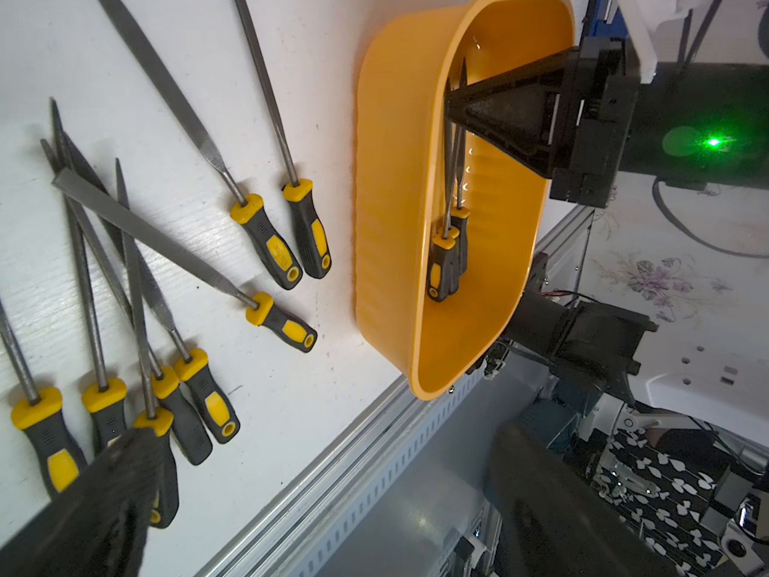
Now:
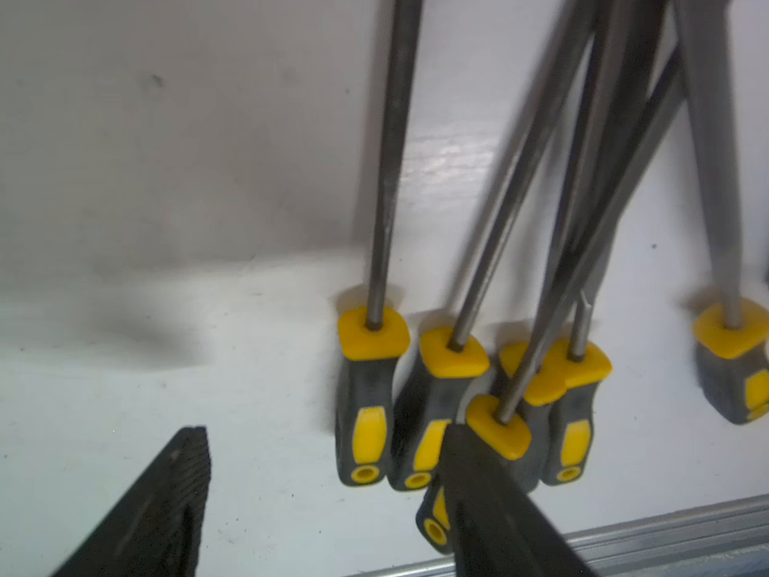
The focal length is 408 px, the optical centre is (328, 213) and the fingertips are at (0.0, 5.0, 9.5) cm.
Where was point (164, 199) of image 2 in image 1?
out of view
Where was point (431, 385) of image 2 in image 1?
[96, 418]
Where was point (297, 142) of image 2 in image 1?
out of view
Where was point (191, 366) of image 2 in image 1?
out of view
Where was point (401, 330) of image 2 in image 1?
[55, 395]
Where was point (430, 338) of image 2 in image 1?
[88, 392]
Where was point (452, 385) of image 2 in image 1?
[109, 411]
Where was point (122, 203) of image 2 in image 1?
out of view
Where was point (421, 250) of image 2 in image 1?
[54, 346]
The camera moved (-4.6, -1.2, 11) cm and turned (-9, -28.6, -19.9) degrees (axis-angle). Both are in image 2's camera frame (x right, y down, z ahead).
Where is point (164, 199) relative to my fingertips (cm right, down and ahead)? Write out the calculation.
In image 1: out of view, so can't triangulate
Estimated depth ≈ 7.9 cm
Right of the camera = (x − centre x) × depth ÷ focal length = (164 − 328) × 7.9 ÷ 408 = -3.2 cm
Down from the camera = (y − centre y) × depth ÷ focal length = (199 − 213) × 7.9 ÷ 408 = -0.3 cm
From the fingertips = (right, down, depth) − fingertips = (-3.2, -0.3, 7.9) − (0.0, 5.0, 9.5) = (-3.2, -5.3, -1.6) cm
Would closing now pinch that exact spot? no
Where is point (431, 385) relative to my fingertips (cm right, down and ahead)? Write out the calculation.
In image 1: (96, 418)
Lens distortion: small
With the camera's turn undone = (96, 418) rotated by (9, 28.6, 19.9) degrees = (289, 278)
Shift in x = 289 − 431 = -142 px
Pixels from centre = 289 − 328 = -39 px
Depth = (focal length × move right − pixels from centre × move ahead) ÷ shift = (408 × (-4.6) − (-39) × 11) ÷ (-142) = (-1876.8 − (-429)) ÷ (-142) = -1447.8 ÷ (-142) = 10.2 cm
Right of the camera ≈ 2.6 cm
Down from the camera ≈ 4.0 cm
From the fingertips = (right, down, depth) − fingertips = (2.6, 4.0, 10.2) − (0.0, 5.0, 9.5) = (2.6, -1.0, 0.7) cm
Would closing now pinch that exact spot? maybe
